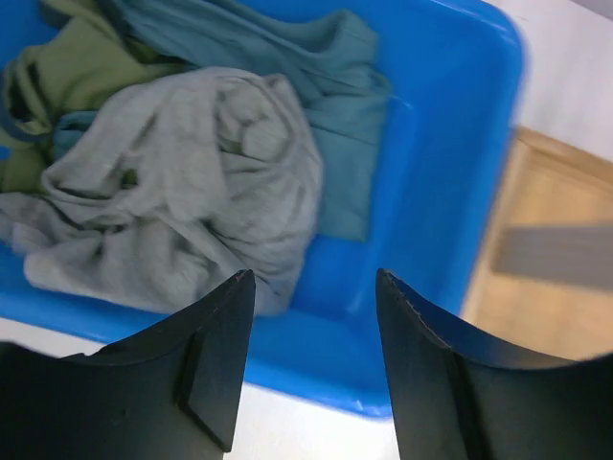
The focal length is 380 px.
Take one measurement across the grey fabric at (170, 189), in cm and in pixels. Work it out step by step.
Real span ≈ 22.1 cm
Opposite edges: (47, 188), (320, 191)
Span in the image = √((320 − 47)² + (191 − 188)²) = 273 px
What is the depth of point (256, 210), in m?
0.31
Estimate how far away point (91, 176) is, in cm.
29.2
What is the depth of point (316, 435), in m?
0.37
